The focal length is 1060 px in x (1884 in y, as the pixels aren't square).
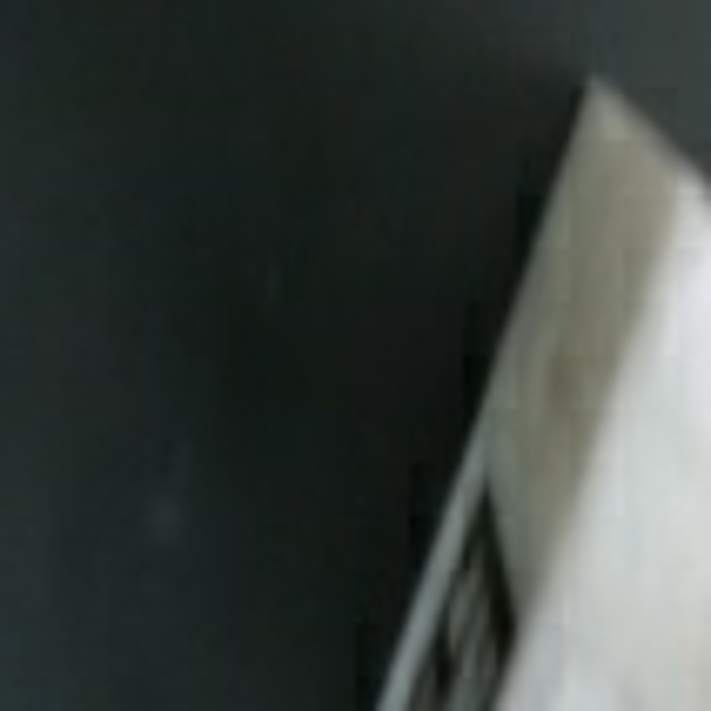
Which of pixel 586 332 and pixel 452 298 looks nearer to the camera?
pixel 586 332

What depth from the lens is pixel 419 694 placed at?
0.303ft

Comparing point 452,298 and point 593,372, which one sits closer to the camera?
point 593,372

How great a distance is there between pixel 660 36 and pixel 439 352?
0.03 meters

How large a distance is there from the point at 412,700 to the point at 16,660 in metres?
0.04

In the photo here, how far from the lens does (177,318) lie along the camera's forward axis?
0.10 metres

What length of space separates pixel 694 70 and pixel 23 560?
6.6 centimetres

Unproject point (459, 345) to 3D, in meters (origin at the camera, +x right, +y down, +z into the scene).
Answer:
(0.010, -0.001, 0.097)

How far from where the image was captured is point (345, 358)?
0.10m

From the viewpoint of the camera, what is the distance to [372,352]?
3.85 inches

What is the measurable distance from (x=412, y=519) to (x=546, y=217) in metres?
0.02

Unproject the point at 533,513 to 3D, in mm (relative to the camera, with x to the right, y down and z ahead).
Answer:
(13, 7, 77)

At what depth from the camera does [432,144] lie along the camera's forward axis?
9.5 cm

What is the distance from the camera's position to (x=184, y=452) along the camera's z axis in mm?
99

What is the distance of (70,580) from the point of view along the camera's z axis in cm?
10.1

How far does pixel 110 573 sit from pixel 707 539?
0.06m

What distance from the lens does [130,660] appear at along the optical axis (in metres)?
0.10

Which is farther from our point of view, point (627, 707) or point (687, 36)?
point (687, 36)

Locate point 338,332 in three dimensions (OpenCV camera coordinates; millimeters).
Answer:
(-2, -1, 97)

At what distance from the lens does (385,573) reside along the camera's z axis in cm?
10.1
